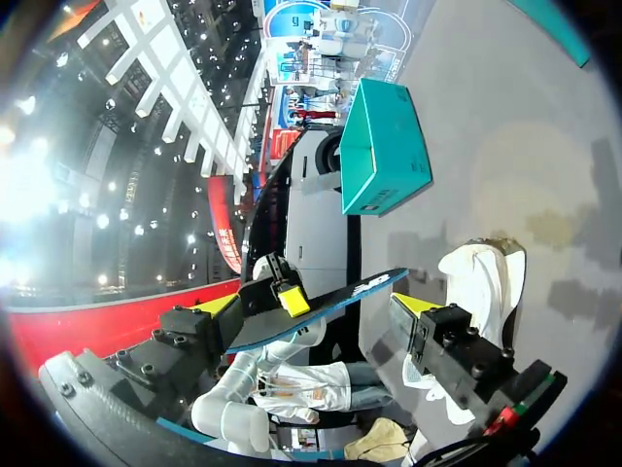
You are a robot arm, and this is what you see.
- At what distance from the camera does point (x=178, y=77) appear (cm)? Just the number.
= 394
- Figure out whether point (x=239, y=124) or point (x=251, y=243) is nearer the camera.
= point (x=251, y=243)
- Which sits in front relative to the camera, point (x=224, y=138) or point (x=343, y=311)?
= point (x=343, y=311)
- Find out if point (x=260, y=299) is farther than 70 cm from the camera
Yes or no?
= no
- Please tell me the depth of point (x=420, y=101) as seen from the camera. I need it in cm. Just the number.
= 40
- what is distance between point (x=260, y=299) and point (x=251, y=243)
I need it in cm. Just the number.
= 252
